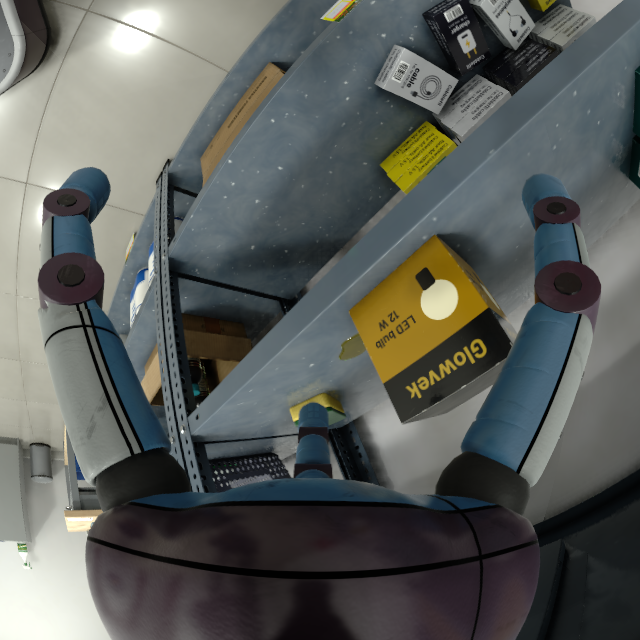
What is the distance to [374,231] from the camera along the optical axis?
26.7 centimetres

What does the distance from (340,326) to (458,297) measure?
13.2 cm

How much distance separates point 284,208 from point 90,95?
72.8 cm

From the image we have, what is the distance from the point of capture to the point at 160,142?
0.85 meters

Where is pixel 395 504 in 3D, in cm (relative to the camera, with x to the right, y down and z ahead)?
(0.9, 2.1, 3.2)

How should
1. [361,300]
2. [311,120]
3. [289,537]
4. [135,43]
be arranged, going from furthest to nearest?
[135,43] → [311,120] → [361,300] → [289,537]

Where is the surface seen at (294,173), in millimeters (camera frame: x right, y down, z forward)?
(-52, -297, 607)

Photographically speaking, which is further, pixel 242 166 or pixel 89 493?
pixel 89 493

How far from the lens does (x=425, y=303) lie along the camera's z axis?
0.826 ft

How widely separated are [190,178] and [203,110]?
0.766ft

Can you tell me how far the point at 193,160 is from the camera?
867mm

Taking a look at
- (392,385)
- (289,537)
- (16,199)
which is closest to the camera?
(289,537)

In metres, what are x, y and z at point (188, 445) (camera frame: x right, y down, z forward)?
(-0.209, 0.199, 0.457)

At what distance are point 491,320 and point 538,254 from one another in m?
0.15

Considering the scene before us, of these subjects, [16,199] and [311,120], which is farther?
[16,199]

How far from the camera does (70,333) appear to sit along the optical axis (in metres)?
0.05

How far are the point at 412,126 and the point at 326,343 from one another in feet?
1.76

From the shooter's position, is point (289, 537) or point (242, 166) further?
point (242, 166)

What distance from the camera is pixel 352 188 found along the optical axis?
0.69 metres

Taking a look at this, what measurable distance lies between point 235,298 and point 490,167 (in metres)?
0.75

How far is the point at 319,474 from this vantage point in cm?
12.8

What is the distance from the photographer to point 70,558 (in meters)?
1.86

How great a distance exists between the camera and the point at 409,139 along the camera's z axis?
1.989 feet
